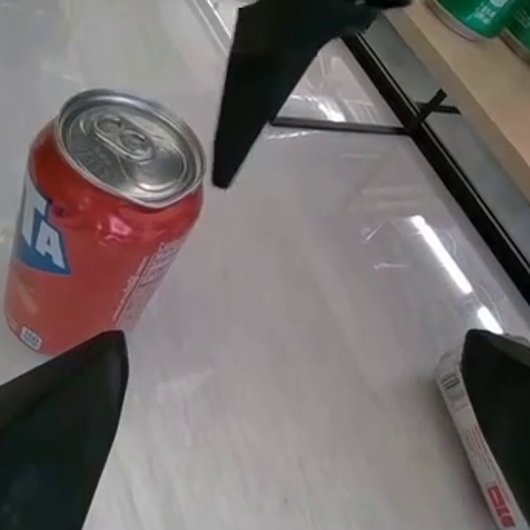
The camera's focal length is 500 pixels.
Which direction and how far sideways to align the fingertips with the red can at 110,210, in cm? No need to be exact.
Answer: 6 left
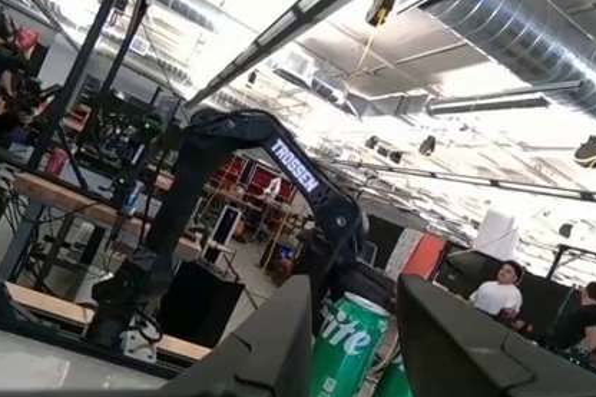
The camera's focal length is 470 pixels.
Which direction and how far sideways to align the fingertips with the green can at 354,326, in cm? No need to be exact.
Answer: 4 right
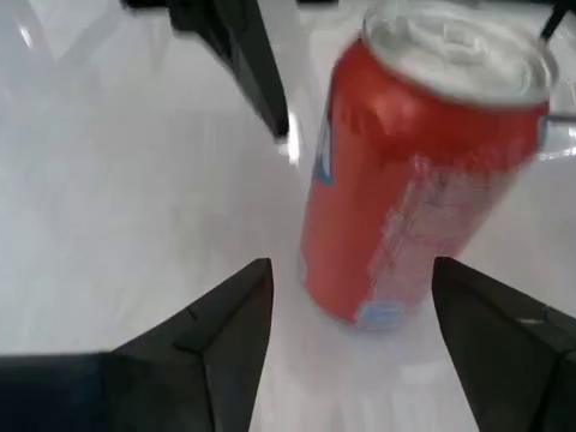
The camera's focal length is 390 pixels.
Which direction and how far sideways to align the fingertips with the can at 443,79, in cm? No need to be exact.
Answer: 2 right
